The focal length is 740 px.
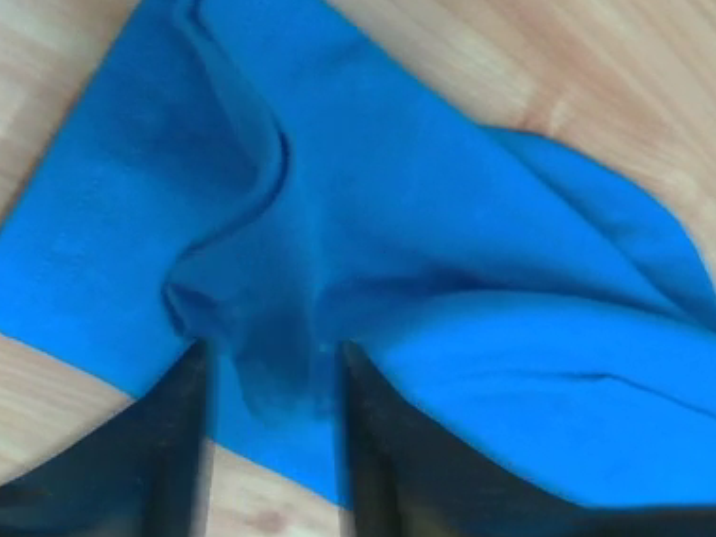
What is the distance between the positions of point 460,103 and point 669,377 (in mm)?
147

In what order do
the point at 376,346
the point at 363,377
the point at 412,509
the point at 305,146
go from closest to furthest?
the point at 412,509 → the point at 363,377 → the point at 305,146 → the point at 376,346

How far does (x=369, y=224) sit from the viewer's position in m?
0.220

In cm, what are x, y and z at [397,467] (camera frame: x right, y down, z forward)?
(0.4, 2.3, 8.6)

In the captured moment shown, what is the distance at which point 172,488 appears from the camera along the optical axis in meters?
0.083

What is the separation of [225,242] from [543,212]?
0.321ft

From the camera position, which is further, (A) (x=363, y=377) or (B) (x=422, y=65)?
(B) (x=422, y=65)

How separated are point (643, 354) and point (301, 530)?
147 millimetres

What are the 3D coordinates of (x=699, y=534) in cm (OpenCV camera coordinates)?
(1.5, 1.2, 3.4)

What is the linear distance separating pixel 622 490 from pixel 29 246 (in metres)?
0.273

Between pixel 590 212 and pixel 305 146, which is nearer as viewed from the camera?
pixel 305 146

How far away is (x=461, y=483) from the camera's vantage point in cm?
8.1

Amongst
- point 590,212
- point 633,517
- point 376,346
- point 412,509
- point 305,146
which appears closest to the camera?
point 633,517

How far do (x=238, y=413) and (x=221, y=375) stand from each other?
0.058 feet

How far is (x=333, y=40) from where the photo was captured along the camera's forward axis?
188 millimetres

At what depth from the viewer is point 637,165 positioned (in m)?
0.258

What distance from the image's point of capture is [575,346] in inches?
10.32

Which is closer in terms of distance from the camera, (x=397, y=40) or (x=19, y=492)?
(x=19, y=492)

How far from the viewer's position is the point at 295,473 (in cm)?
26.6

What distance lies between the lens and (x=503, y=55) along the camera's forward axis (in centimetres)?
21.7

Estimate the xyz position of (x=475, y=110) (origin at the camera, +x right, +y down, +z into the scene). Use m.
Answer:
(0.034, -0.047, 0.223)

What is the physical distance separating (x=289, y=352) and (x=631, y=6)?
0.475 feet

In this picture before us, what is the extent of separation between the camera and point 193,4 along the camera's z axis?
17.3 centimetres
